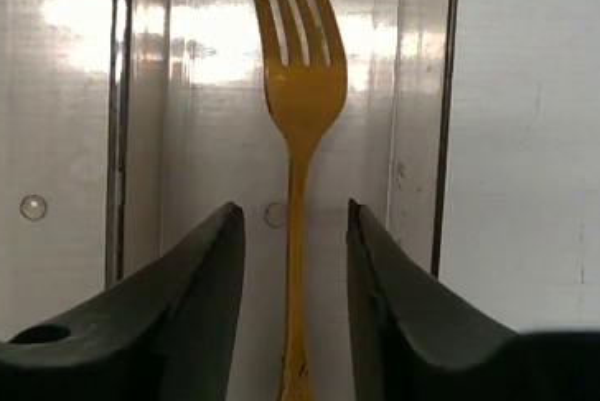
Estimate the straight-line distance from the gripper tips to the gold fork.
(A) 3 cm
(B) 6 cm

B

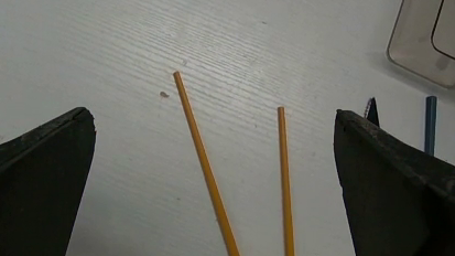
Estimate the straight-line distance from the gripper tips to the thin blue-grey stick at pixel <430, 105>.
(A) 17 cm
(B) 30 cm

B

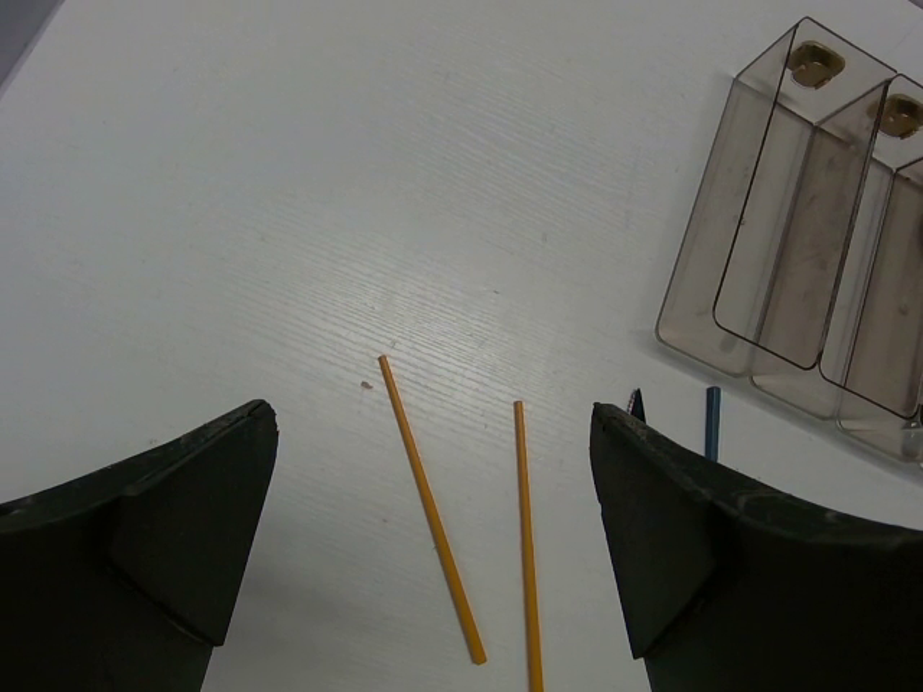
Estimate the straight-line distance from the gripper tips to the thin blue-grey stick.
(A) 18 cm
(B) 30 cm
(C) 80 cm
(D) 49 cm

B

